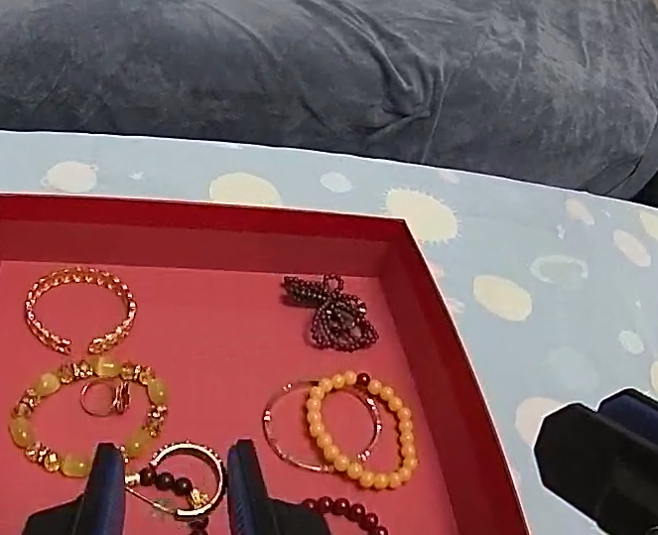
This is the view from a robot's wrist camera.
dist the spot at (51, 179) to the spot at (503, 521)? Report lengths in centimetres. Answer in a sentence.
A string stretched from the spot at (51, 179) to the spot at (503, 521) would measure 34.6 cm.
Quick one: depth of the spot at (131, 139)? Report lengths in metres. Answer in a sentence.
The spot at (131, 139) appears at a camera distance of 0.442 m.
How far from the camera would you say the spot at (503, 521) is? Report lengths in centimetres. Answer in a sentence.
Measured from the camera, the spot at (503, 521) is 24.4 cm away.
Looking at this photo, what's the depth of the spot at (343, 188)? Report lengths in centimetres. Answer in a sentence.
The camera sees the spot at (343, 188) at a depth of 46.4 cm.
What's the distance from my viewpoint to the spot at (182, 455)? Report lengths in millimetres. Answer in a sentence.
Looking through the camera, the spot at (182, 455) is about 264 mm away.
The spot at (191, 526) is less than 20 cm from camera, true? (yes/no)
no
